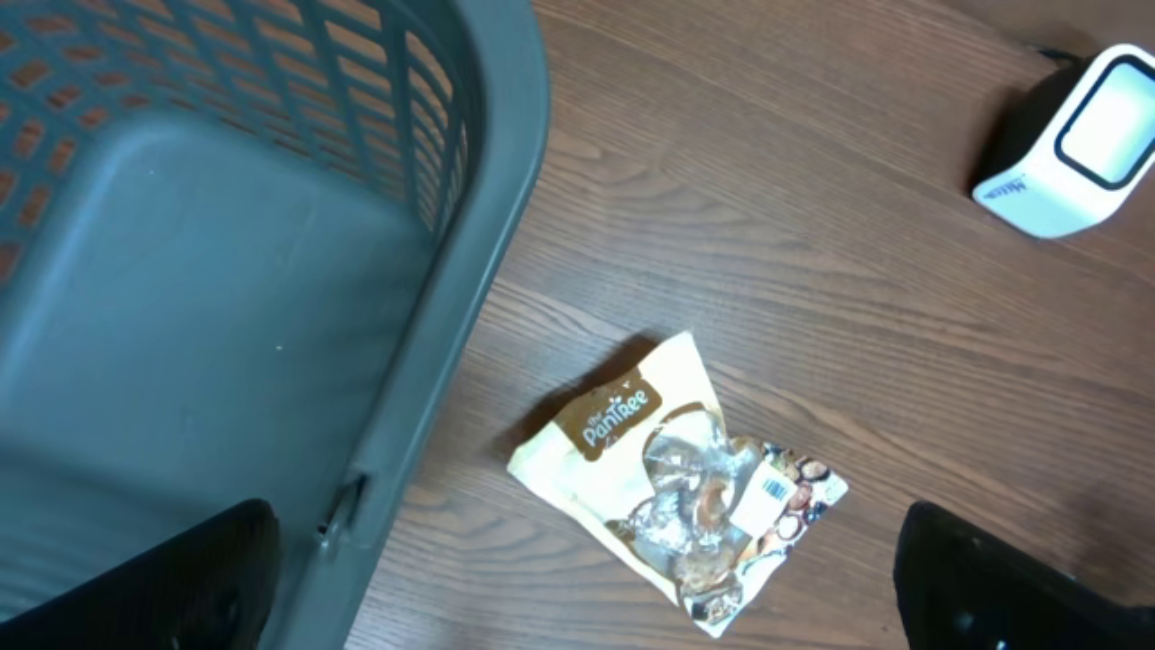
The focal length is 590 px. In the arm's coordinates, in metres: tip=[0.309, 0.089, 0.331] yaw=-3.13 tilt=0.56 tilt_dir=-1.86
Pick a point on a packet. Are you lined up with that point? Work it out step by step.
Packet: at (695, 499)
Going straight down, the gripper lands at: (493, 407)
Offset right in the image ≈ 0.141 m
Offset up in the image ≈ -0.064 m
Image right, in the arm's axes = (cos(yaw), sin(yaw)) = (cos(-3.13), sin(-3.13)) = (-1.000, -0.012)
Image up, in the arm's axes = (-sin(yaw), cos(yaw)) = (0.012, -1.000)
Move = offset right × image right + offset up × image up = 0.141 × (-1.000, -0.012) + (-0.064) × (0.012, -1.000) = (-0.142, 0.062) m
Goal = tip + move = (0.309, 0.089) + (-0.142, 0.062) = (0.167, 0.151) m
Distance to move = √((-0.142)² + 0.062²) = 0.155 m
Lined up (within 0.02 m)? 0.155 ≥ 0.02, so no
